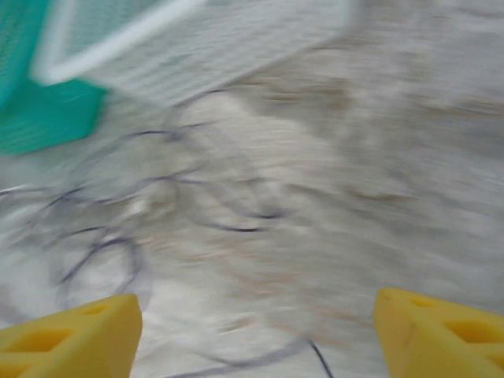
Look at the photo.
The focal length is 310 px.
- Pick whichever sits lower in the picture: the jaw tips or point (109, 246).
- the jaw tips
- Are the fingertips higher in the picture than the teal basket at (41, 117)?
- no
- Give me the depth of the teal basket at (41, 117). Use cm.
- 31.1 centimeters
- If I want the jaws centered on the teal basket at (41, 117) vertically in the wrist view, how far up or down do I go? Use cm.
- up 0.6 centimeters
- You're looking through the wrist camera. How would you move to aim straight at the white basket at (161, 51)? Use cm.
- left 6.5 centimeters, up 6.8 centimeters
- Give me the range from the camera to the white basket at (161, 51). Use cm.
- 21.6 centimeters
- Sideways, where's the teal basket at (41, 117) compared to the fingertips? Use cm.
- left 21.6 centimeters
